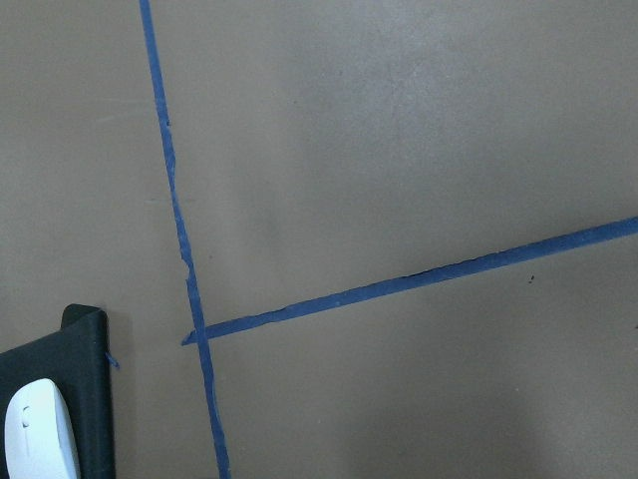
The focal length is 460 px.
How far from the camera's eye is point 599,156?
0.980ft

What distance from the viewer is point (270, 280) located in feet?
1.163

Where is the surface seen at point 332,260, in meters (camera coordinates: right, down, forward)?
(0.009, 0.017, 0.342)

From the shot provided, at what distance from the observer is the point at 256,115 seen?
14.68 inches

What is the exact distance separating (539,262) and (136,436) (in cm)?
33.5

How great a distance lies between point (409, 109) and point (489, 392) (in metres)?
0.204

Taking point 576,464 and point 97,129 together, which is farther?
point 97,129

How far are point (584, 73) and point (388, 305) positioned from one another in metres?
0.204

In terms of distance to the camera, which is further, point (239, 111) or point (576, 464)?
point (239, 111)

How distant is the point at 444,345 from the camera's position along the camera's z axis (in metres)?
0.314

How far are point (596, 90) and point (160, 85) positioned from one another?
13.32 inches

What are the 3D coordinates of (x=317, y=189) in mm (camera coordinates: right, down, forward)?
(-2, -37, 352)

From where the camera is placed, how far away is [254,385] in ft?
1.147

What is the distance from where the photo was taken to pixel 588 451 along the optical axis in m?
0.283

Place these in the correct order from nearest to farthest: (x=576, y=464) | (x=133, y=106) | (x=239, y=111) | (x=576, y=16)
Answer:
(x=576, y=464)
(x=576, y=16)
(x=239, y=111)
(x=133, y=106)

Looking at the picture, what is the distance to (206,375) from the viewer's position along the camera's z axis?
1.185 feet

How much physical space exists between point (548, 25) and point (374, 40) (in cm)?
12.1

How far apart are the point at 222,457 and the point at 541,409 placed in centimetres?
23.0

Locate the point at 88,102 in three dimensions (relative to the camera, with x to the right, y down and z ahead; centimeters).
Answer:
(-21.4, -12.5, 42.4)

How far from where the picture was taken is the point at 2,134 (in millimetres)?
452

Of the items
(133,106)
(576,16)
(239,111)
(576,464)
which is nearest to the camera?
(576,464)

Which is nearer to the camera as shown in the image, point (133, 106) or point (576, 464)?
point (576, 464)

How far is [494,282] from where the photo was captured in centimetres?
30.9
